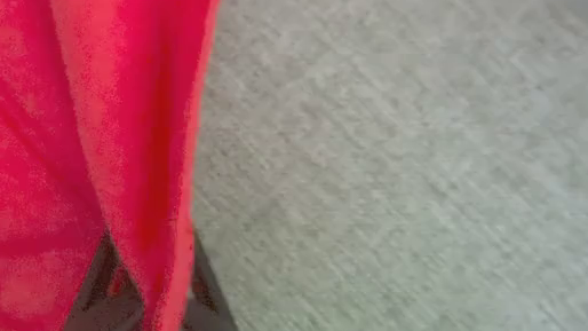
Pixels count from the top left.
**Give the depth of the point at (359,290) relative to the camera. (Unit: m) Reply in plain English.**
From the lens, the point at (359,290) is about 0.109 metres away.

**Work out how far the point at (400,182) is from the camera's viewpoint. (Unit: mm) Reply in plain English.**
The depth of the point at (400,182) is 111 millimetres.

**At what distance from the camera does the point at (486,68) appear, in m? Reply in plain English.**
The point at (486,68) appears at a camera distance of 0.115 metres.

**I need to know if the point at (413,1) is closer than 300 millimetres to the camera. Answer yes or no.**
yes

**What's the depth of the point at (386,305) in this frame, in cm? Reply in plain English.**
The point at (386,305) has a depth from the camera of 11.0 centimetres.

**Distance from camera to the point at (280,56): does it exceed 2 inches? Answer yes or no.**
yes

